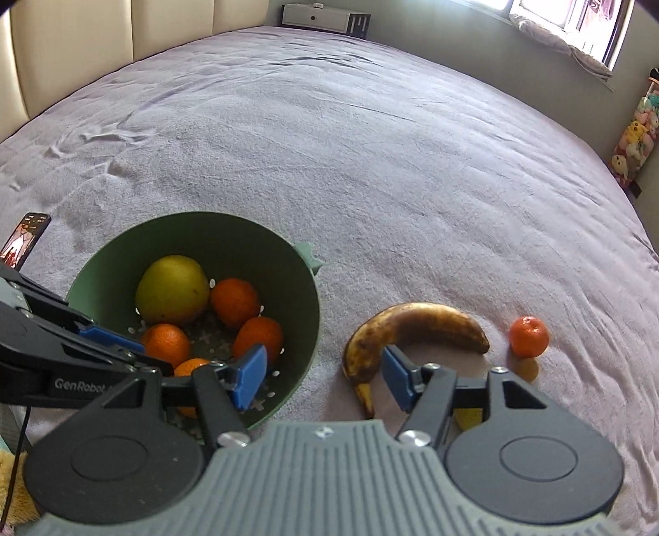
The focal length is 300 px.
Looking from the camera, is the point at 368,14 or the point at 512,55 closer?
the point at 512,55

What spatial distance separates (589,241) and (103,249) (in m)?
0.758

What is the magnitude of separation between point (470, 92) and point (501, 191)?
2.316ft

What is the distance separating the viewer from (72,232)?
0.995 ft

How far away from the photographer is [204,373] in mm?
93

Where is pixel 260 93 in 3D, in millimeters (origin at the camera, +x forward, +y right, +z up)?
(589, -142, 408)

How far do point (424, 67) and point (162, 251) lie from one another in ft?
4.108

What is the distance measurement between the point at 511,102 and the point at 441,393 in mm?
1405

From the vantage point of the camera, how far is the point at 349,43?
110.9 centimetres

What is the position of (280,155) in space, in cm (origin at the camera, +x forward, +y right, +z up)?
(43.7, -6.7, 18.4)

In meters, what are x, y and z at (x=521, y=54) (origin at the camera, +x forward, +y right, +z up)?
(1.301, 1.288, 1.462)

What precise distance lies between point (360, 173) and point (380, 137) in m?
0.145

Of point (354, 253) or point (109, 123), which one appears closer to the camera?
point (354, 253)

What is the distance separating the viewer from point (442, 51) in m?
1.554

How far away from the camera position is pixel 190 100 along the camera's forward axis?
0.547 meters

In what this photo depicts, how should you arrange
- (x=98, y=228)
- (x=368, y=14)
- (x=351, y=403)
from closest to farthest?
(x=351, y=403) < (x=98, y=228) < (x=368, y=14)

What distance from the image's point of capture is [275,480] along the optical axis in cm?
4.7

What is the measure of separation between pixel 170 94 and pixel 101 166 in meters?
0.309

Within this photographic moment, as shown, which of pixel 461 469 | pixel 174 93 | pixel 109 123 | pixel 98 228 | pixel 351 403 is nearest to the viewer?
pixel 461 469

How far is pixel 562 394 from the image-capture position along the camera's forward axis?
25.3cm

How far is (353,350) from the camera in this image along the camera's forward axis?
24.7 centimetres

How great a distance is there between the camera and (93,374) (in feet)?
0.270

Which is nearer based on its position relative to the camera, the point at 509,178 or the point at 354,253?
the point at 354,253
